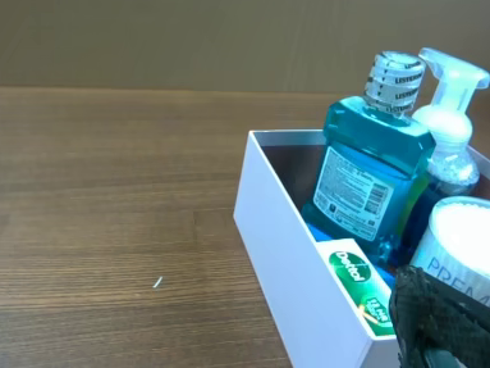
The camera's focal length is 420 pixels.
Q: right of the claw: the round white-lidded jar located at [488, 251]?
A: yes
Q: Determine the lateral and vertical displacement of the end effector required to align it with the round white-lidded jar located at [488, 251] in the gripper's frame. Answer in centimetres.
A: 18.4 cm right; 10.4 cm down
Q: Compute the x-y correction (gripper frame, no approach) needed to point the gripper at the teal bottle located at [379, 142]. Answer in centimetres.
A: 12.7 cm right; 5.5 cm down
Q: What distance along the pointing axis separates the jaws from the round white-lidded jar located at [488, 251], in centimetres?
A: 12.9 cm
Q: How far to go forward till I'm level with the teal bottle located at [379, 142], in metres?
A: 0.183 m
